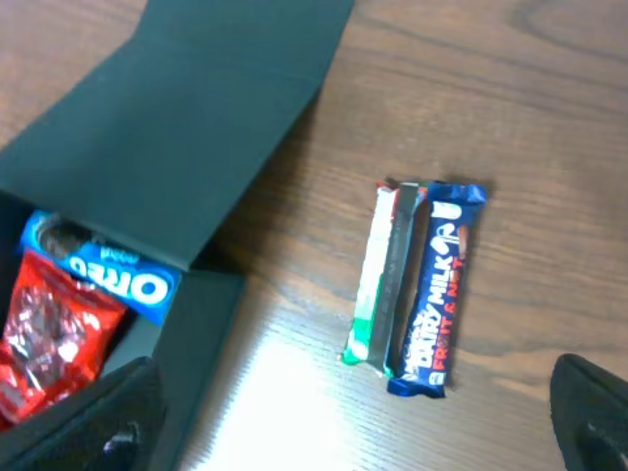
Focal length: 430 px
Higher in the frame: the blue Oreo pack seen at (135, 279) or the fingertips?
The blue Oreo pack seen at (135, 279)
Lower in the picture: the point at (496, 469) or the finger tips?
The point at (496, 469)
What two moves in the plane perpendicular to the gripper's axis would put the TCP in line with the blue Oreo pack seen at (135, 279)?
Left 16.0 centimetres, then down 8.9 centimetres
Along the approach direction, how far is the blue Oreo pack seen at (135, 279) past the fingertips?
~19.6 centimetres
